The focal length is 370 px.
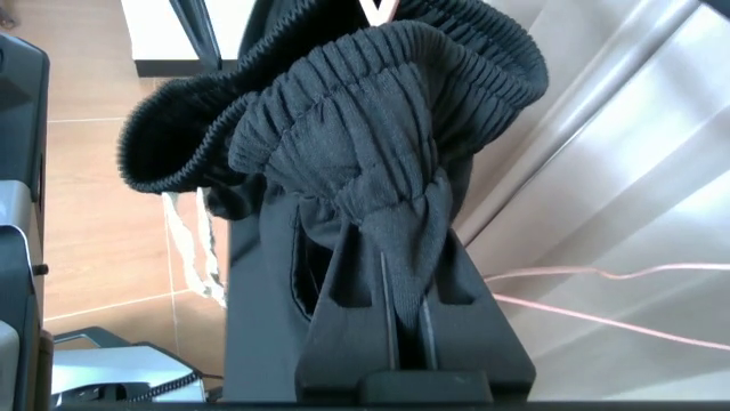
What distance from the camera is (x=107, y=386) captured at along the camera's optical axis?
32.62 inches

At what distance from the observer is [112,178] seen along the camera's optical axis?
4.439 feet

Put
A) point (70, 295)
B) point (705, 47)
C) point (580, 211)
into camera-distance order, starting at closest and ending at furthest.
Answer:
point (705, 47)
point (580, 211)
point (70, 295)

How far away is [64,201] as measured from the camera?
125.9 centimetres

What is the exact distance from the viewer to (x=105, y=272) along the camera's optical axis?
1.18m

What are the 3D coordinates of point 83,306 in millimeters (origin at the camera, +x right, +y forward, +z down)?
(-846, 1106, 301)

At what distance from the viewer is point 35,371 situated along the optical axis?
0.31 meters

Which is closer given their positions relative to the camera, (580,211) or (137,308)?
(580,211)

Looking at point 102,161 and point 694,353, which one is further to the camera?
point 102,161

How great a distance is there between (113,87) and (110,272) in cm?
90.2

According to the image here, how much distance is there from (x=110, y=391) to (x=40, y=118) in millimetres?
702

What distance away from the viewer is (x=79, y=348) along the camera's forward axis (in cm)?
86.5

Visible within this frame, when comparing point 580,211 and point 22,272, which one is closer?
point 22,272

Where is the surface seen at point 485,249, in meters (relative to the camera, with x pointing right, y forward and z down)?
(0.332, 0.984, 0.112)

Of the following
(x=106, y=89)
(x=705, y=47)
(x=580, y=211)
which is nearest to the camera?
(x=705, y=47)

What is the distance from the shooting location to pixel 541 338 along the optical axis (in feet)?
2.80

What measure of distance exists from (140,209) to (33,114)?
1.04m

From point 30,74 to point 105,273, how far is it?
3.132 feet

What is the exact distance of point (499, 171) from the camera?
84.6cm

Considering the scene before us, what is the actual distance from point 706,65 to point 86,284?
1.53m

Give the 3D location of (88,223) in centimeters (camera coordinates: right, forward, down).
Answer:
(-93.6, 124.6, 5.3)

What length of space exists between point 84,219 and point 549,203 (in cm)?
142.7

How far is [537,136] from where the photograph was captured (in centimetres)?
72.2
